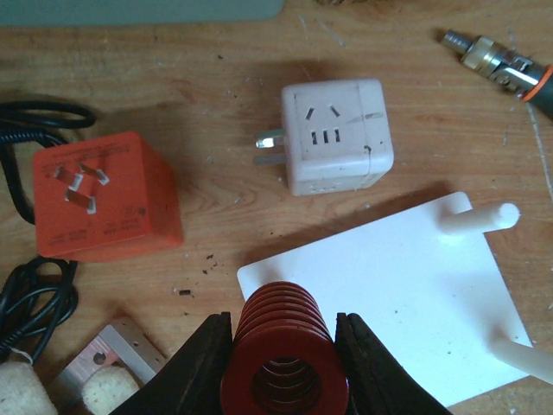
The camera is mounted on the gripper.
[request] For this image, determine the depth of pixel <275, 294>. [cm] Just the number.
[reply] 10.6
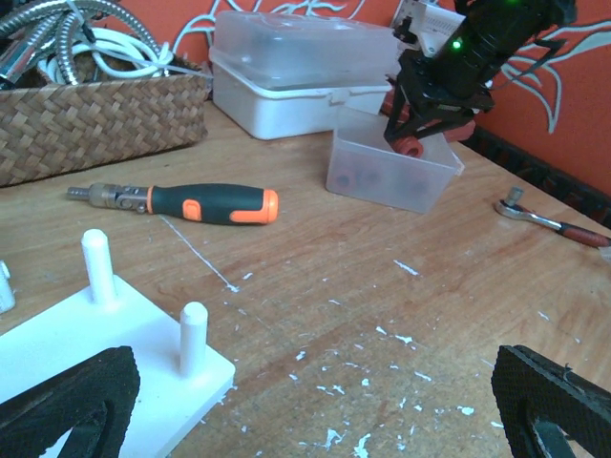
[request] For this image, determine the depth of pixel <524, 26>. [cm] Just the number.
[reply] 30.6
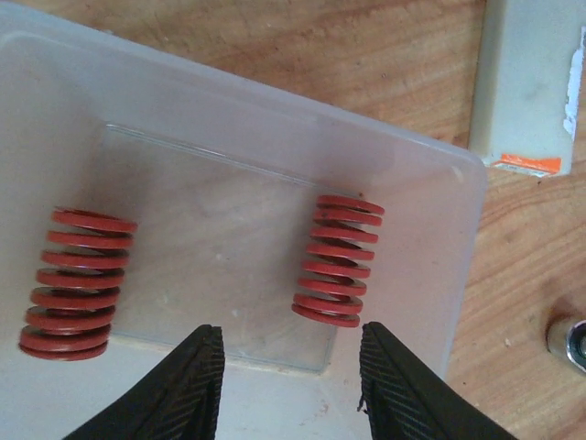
[request] For this image, determine the depth of pixel <132, 227>. [cm] Just the number.
[reply] 13.7
